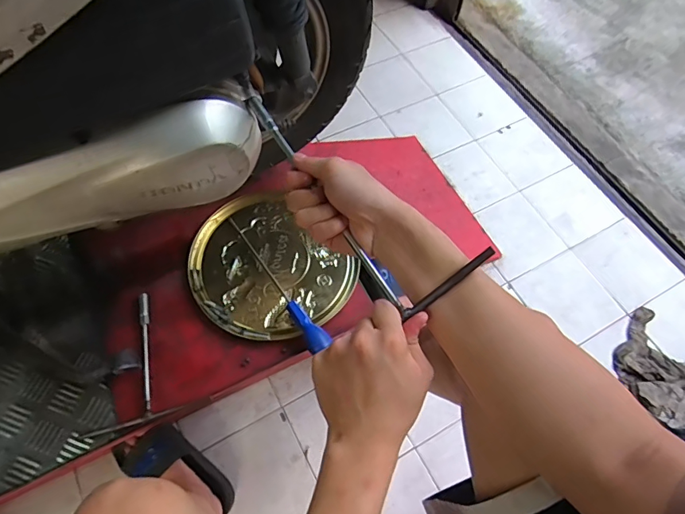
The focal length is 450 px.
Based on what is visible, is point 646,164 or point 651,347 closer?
point 651,347

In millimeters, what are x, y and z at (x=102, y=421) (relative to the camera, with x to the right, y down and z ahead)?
(-322, 222, 599)

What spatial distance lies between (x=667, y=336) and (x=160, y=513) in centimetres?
110.3

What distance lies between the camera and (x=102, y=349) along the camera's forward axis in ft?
2.076

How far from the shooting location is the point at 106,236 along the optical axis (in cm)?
73.2

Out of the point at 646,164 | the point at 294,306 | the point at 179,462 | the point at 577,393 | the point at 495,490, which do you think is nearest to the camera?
the point at 577,393

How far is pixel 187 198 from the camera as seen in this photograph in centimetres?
47.4

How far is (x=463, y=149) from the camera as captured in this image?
126.3cm

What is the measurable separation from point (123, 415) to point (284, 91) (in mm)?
473

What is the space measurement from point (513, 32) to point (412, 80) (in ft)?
1.737

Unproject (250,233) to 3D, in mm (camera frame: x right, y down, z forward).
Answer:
(-151, -39, 733)

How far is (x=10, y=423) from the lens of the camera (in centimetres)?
59.7

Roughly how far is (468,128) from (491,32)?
56.0cm

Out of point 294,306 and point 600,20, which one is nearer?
point 294,306

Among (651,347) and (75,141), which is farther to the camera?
(651,347)

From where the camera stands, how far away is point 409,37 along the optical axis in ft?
4.808

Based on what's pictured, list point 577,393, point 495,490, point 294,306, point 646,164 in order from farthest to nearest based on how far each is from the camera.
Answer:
point 646,164 → point 294,306 → point 495,490 → point 577,393

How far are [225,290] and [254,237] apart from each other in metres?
0.102

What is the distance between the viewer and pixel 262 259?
2.344 feet

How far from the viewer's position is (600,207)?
3.919 feet

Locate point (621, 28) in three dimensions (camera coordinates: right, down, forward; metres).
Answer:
(1.057, -0.865, 1.689)

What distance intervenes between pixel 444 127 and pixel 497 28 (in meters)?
0.634

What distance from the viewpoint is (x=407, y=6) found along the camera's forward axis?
157.8 cm
